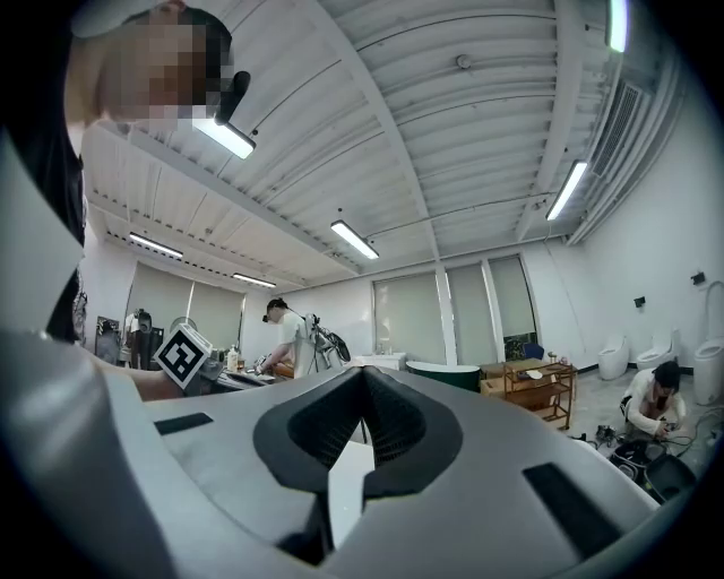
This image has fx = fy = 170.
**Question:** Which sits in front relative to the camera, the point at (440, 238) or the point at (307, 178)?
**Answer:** the point at (307, 178)

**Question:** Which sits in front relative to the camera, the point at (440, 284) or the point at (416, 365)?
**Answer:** the point at (416, 365)

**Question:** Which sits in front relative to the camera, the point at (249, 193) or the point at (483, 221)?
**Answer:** the point at (249, 193)

